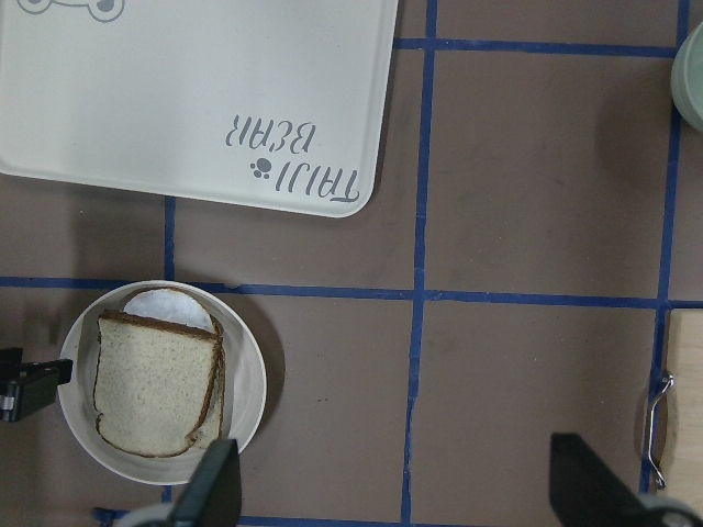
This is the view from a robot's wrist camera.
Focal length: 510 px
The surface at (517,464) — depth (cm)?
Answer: 51.1 centimeters
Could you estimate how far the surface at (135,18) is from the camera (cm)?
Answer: 47.9 centimeters
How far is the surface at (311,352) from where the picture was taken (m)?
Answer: 0.506 meters
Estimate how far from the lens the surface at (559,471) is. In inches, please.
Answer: 5.5 inches
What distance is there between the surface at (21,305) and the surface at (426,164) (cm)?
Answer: 42.4 centimeters
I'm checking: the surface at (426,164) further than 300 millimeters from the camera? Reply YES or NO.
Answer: YES
